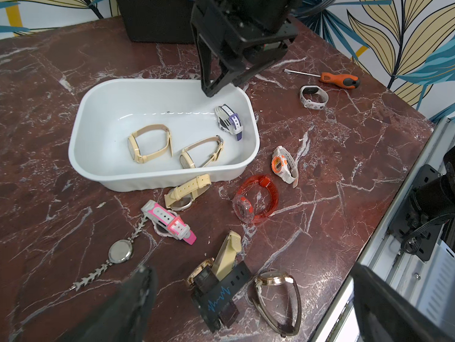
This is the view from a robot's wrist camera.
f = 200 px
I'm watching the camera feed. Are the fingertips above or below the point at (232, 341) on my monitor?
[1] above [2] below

[1] above

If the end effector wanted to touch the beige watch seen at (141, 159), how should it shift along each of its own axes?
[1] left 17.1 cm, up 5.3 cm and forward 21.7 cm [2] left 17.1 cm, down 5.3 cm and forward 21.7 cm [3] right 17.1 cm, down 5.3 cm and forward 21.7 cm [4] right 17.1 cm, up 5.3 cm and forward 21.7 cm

[2] left 17.1 cm, down 5.3 cm and forward 21.7 cm

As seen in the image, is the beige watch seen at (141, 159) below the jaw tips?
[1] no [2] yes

[1] no

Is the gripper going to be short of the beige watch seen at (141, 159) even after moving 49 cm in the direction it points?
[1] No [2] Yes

[1] No

